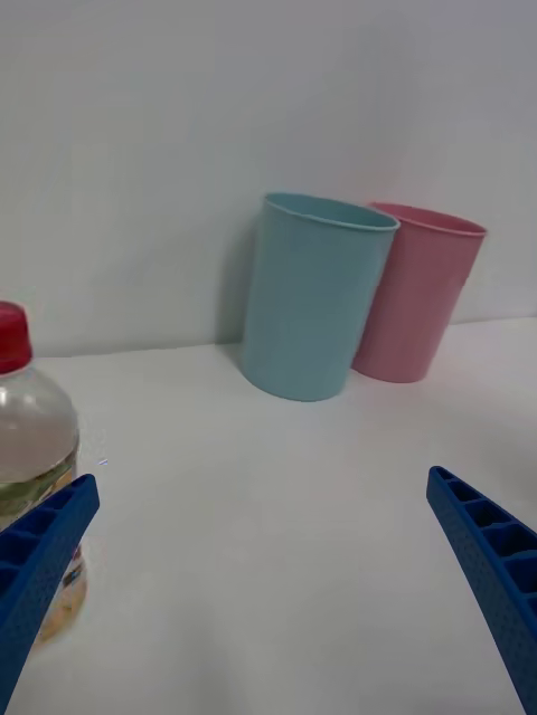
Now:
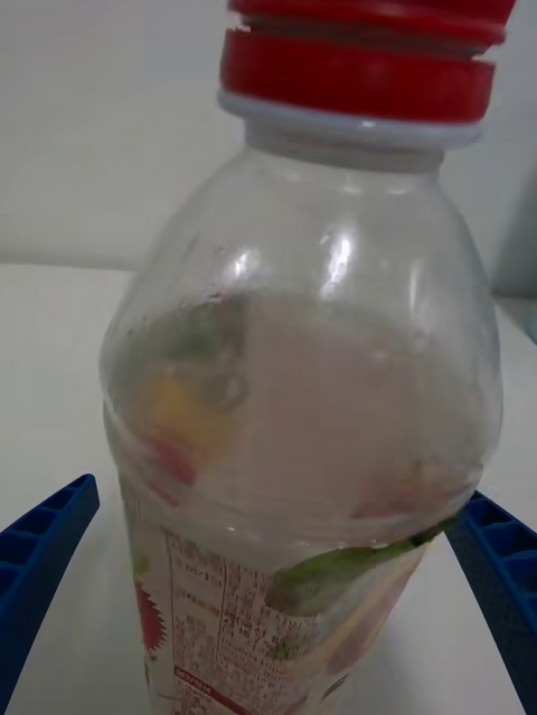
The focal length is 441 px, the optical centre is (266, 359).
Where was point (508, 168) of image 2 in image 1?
[207, 261]
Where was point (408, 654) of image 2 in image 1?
[135, 566]
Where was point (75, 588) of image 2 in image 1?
out of view
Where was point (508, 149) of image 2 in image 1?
[203, 250]
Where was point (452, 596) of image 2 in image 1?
[164, 533]
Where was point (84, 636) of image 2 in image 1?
out of view
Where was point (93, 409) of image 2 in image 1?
out of view
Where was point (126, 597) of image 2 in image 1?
out of view
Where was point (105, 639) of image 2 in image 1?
out of view
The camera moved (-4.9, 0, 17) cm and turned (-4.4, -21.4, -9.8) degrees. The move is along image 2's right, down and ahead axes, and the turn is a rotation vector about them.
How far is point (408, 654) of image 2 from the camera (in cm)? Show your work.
Match in image 1: (135, 566)
Lens distortion: small
Without the rotation = (135, 566) rotated by (4.4, 21.4, 9.8) degrees = (276, 507)
Disparity in y = 507 - 654 = -147 px
Pixels from centre = 507 - 359 = 148 px
Depth = (focal length × move down - pixels from centre × move ahead) / disparity = (441 × 0 - 148 × 17) / (-147) = (0 - 2516) / (-147) = -2516 / (-147) = 17.1 cm
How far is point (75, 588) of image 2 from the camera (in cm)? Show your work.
Match in image 1: out of view, so can't triangulate
Depth by eye ≈ 17.7 cm
